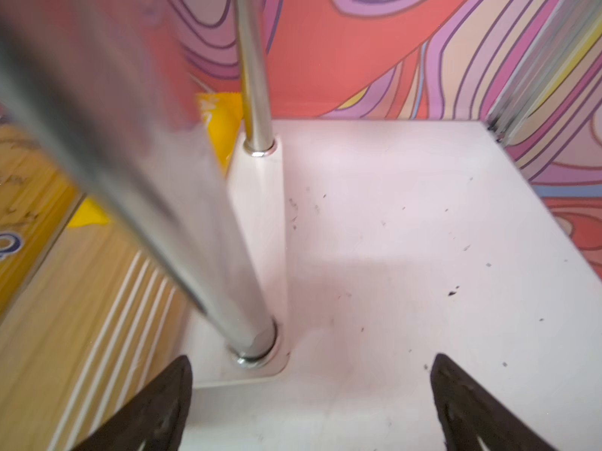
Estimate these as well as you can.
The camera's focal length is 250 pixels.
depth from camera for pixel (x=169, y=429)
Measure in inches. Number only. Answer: 3.2
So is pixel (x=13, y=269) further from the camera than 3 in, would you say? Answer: yes
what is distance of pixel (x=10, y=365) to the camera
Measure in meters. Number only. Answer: 0.122
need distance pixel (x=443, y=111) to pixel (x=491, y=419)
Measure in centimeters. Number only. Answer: 47.4
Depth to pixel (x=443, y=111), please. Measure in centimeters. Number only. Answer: 42.9
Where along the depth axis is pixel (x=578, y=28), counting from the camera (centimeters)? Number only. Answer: 31.8
